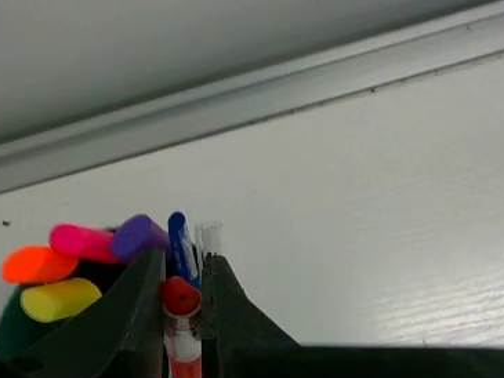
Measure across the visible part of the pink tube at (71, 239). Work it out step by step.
Actual span ≈ 3.0 cm
Opposite edges: (50, 235), (109, 248)
Span in pixels = √((109 - 50)² + (248 - 235)²) = 60 px
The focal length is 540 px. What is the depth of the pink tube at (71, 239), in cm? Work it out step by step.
Depth = focal length × actual span / span in pixels = 540 × 3.0 / 60 = 27.0 cm
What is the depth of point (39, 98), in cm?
43.3
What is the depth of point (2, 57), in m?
0.372
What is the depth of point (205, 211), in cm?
39.4
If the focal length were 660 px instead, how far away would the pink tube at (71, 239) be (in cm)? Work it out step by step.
Depth = focal length × actual span / span in pixels = 660 × 3.0 / 60 = 33.0 cm
